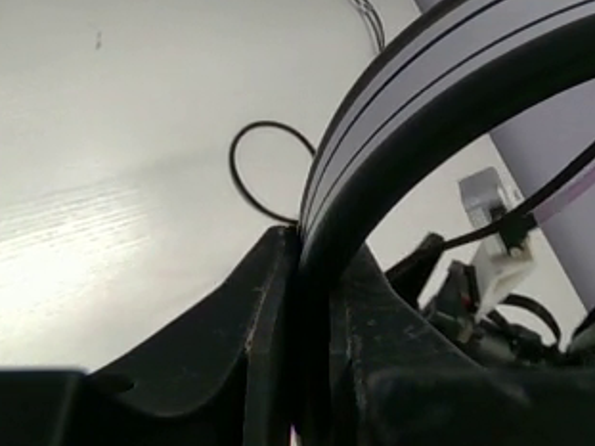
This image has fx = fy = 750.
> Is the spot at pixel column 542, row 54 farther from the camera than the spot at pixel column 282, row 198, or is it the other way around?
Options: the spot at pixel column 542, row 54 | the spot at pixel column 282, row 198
the spot at pixel column 282, row 198
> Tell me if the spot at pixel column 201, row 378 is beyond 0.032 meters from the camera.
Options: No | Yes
Yes
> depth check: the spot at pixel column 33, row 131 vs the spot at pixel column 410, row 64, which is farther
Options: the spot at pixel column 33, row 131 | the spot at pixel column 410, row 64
the spot at pixel column 33, row 131
